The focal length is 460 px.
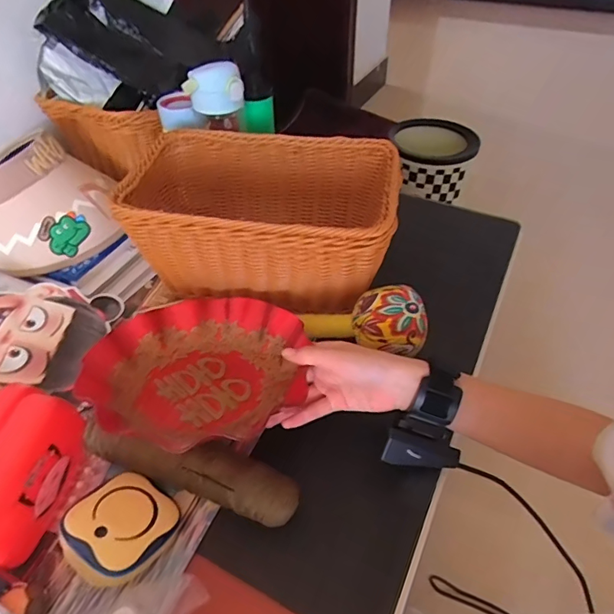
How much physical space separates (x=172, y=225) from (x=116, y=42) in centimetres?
38.3

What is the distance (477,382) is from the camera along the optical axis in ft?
1.32

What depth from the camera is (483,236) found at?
76.6 cm

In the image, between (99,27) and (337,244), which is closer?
(337,244)

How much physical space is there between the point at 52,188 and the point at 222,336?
0.975 ft

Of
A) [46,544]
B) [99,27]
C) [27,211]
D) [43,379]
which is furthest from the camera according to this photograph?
[99,27]

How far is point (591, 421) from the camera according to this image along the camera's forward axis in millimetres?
391

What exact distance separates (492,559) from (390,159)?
0.54 metres

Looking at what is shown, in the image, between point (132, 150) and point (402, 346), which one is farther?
point (132, 150)

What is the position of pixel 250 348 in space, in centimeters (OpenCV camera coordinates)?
(-6.0, 4.3, 49.1)

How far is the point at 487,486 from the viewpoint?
58.8 centimetres

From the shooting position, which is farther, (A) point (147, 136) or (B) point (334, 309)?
(A) point (147, 136)

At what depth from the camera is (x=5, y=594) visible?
1.144 ft

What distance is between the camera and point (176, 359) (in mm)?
485

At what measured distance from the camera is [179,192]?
61.8 cm

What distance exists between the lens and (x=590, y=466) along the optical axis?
1.277 feet

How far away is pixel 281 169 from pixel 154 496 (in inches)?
16.34

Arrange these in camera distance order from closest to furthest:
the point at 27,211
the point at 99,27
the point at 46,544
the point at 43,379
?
the point at 46,544
the point at 43,379
the point at 27,211
the point at 99,27

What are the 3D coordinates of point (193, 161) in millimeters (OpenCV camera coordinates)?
(-147, -189, 602)

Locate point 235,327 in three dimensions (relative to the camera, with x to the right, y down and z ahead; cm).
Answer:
(-7.8, 2.3, 50.6)

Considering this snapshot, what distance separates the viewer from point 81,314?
0.53 metres

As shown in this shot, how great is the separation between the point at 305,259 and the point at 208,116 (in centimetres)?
26.4

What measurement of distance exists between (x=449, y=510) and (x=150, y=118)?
68.4cm
